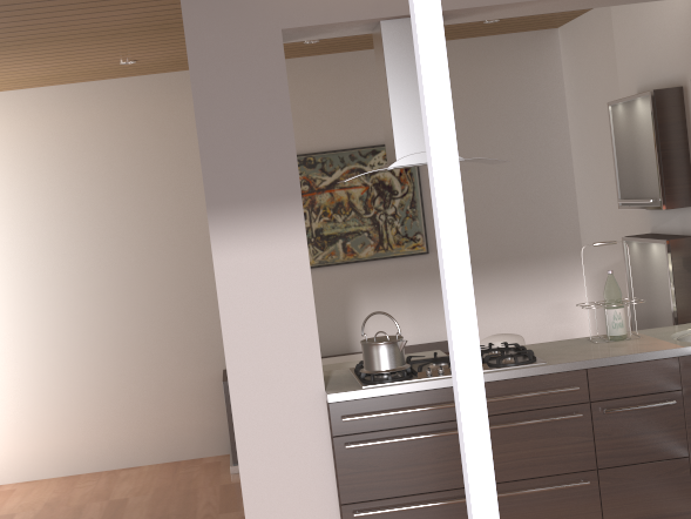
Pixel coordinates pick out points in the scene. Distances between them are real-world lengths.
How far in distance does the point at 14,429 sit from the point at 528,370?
13.7 ft

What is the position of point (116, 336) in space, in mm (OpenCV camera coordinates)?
(-1595, 536, 7189)

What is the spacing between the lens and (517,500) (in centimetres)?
443

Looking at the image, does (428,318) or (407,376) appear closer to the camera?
(407,376)

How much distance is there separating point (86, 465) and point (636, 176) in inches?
164

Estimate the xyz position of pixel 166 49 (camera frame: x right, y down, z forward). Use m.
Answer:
(-1.07, -1.25, 6.15)

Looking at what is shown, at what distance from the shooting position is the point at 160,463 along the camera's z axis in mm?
7267

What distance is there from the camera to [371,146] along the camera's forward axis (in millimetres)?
7299

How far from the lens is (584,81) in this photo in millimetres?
7033

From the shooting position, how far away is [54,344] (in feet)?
23.4

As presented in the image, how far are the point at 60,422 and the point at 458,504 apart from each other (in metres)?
3.71

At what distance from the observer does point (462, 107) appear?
24.2ft

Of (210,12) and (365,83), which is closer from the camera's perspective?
(210,12)

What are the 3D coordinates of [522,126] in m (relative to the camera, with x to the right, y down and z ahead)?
(1.25, -0.94, 7.43)

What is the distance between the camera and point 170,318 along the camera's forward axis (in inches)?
284

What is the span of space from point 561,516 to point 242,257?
1731 millimetres

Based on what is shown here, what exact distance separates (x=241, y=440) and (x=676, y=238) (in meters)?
2.44

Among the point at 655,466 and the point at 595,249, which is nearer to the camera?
the point at 655,466

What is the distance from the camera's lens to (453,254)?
3.09 ft

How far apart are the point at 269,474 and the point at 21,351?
3.35m

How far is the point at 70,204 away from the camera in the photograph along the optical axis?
711 centimetres
